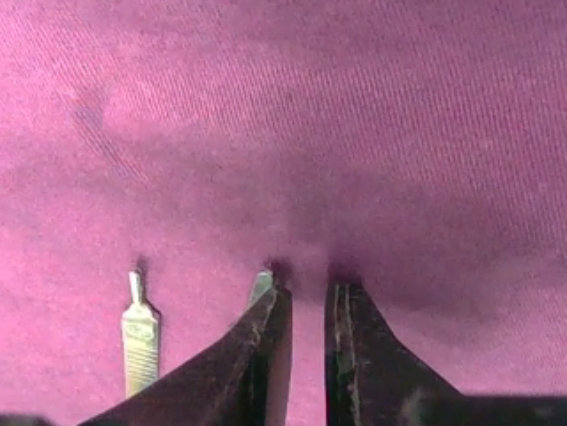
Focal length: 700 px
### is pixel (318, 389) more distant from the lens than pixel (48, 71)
yes

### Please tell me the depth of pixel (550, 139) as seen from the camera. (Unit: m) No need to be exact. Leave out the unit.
0.10

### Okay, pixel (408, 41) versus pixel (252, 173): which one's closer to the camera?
pixel (408, 41)

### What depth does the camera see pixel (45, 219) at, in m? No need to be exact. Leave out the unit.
0.15

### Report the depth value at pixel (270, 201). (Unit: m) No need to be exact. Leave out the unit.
0.13

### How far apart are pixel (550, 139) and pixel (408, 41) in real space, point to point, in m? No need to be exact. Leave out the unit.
0.03

